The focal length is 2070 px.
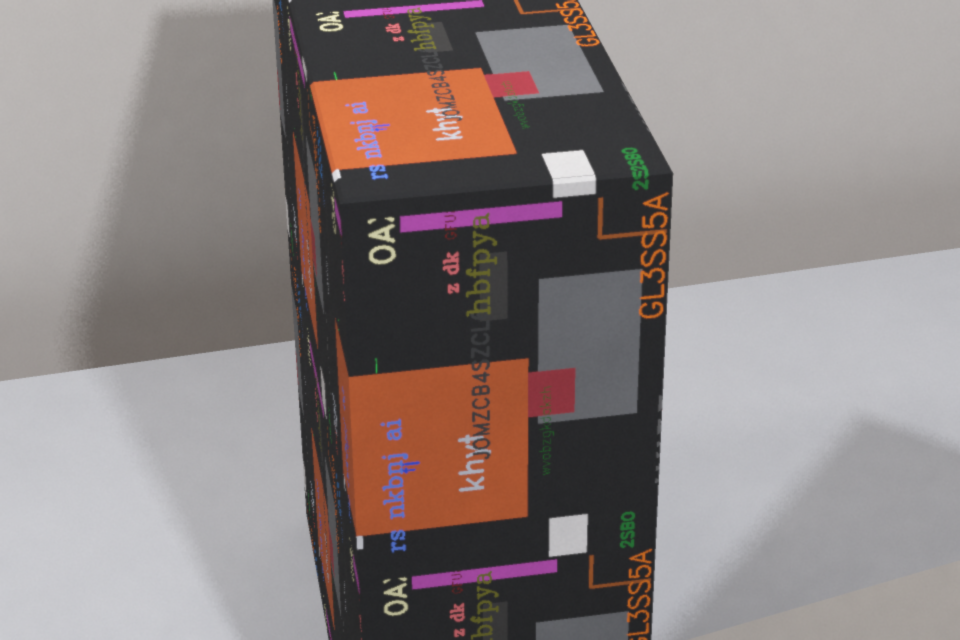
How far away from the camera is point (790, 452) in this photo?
2.224 feet

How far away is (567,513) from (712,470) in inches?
8.54

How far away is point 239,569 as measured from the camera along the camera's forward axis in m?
0.63

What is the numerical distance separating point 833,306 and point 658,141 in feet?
0.30

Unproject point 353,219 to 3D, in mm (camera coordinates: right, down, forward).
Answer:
(-25, -20, 412)

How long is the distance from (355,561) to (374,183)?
96 mm

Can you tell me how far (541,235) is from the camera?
421mm

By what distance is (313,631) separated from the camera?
604 millimetres

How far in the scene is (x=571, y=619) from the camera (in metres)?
0.48

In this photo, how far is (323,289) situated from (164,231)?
0.929ft

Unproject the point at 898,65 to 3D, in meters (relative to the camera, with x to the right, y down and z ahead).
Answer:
(0.160, -0.097, 0.788)

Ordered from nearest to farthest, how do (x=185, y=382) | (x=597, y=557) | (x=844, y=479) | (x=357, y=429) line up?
(x=357, y=429), (x=597, y=557), (x=844, y=479), (x=185, y=382)

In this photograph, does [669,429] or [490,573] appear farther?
[669,429]

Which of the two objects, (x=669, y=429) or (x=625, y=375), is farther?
(x=669, y=429)

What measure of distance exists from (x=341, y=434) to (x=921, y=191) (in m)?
0.42

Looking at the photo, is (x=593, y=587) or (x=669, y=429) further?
(x=669, y=429)

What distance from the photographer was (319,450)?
0.55 m

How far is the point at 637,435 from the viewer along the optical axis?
0.45 m

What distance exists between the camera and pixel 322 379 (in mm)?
512

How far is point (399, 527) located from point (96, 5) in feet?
1.01

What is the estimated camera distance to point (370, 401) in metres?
0.43

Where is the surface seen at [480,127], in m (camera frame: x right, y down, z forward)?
(0.000, -0.041, 0.435)

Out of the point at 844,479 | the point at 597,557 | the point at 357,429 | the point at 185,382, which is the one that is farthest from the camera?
the point at 185,382
